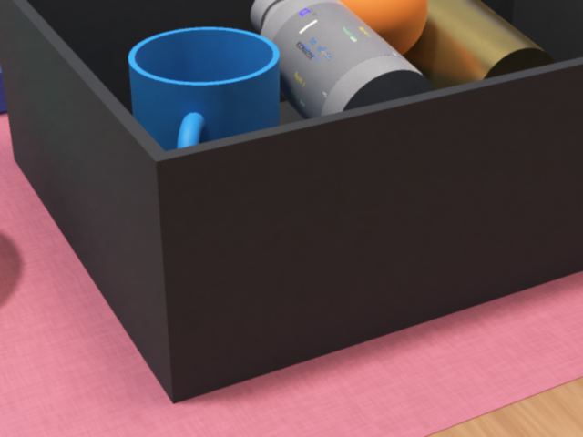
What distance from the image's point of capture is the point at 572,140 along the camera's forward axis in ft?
1.71

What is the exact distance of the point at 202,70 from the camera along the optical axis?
1.942 ft

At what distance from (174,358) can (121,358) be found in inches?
1.95

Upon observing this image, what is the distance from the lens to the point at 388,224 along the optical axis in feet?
1.61

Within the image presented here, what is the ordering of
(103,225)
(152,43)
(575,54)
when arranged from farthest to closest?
(575,54), (152,43), (103,225)

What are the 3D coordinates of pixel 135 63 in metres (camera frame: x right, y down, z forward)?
(-0.077, -0.077, 0.540)

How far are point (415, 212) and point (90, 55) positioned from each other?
263 millimetres

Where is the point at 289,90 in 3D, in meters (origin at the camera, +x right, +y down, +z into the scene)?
(-0.001, -0.067, 0.576)

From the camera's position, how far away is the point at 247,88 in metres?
0.53

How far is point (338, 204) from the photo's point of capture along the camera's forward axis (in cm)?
47.0

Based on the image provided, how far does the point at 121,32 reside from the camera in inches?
26.16

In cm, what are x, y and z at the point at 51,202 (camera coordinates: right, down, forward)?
(-13.3, -0.9, 60.8)

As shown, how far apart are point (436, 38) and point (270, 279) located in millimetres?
245

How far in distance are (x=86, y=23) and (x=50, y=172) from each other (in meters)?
0.11

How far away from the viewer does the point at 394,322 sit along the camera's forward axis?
1.710 ft

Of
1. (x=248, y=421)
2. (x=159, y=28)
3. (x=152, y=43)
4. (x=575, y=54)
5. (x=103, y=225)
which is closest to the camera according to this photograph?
(x=248, y=421)

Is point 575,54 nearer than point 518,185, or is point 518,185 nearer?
point 518,185

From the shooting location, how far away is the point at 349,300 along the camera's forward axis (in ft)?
1.64

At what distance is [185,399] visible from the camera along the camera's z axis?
481mm

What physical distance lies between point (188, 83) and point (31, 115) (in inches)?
4.88

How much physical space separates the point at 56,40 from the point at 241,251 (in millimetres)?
152

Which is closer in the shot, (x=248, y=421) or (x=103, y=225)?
(x=248, y=421)
